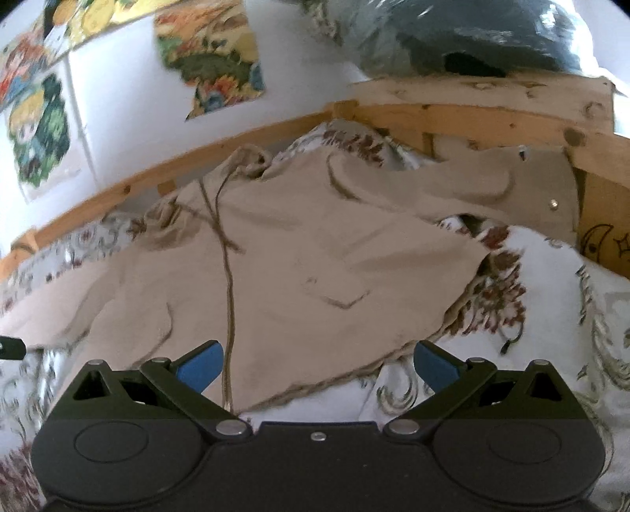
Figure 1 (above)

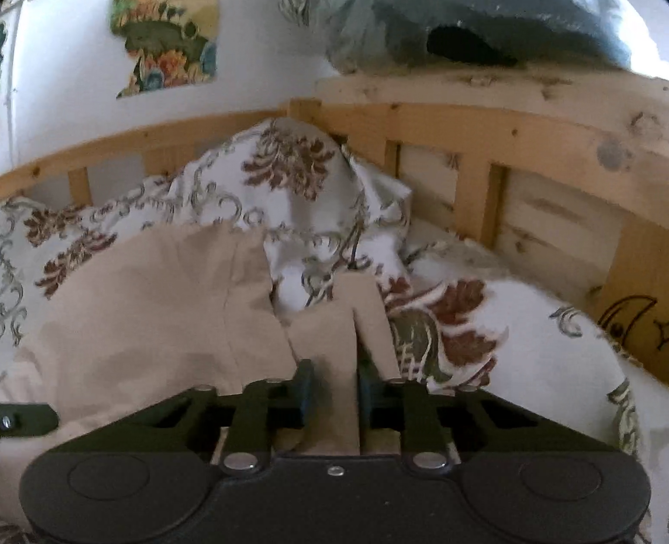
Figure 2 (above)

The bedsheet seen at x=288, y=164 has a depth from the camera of 19 inches.
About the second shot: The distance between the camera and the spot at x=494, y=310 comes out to 7 inches.
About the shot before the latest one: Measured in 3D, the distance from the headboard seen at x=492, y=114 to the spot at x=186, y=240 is 24 inches.
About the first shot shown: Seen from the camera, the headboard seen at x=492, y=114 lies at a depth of 13 inches.
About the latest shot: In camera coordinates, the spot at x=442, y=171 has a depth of 15 inches.
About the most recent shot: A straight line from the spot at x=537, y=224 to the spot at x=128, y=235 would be 21 inches long.
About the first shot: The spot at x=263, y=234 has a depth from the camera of 20 inches.
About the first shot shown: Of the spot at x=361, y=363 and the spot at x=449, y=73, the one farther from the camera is the spot at x=449, y=73.
